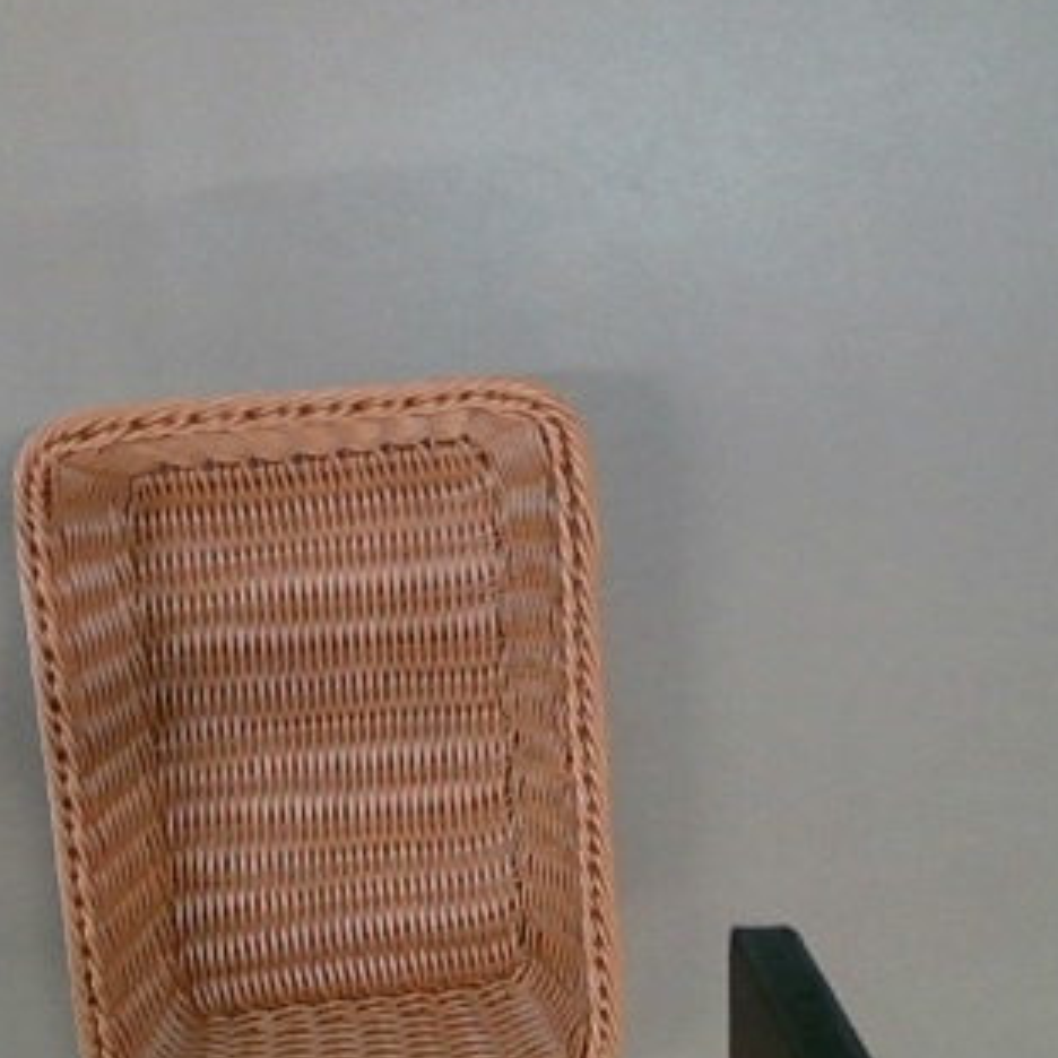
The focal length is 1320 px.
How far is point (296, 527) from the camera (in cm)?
61.4
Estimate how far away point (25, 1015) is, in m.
0.649
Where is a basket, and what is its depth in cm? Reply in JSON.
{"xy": [313, 605], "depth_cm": 62.0}
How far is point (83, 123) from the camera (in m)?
0.587
